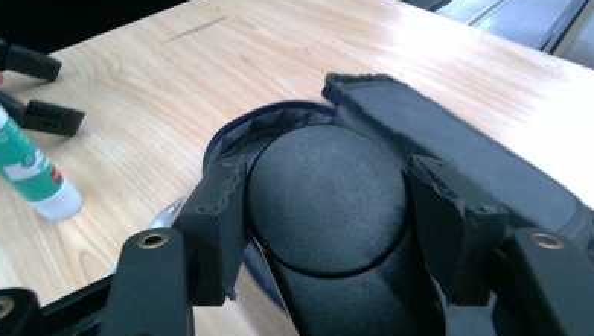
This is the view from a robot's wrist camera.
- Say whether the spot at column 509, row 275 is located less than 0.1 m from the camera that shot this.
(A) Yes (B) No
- (A) Yes
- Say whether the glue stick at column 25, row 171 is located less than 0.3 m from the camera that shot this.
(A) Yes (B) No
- (A) Yes
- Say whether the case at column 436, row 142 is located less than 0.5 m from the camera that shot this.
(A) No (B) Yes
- (B) Yes
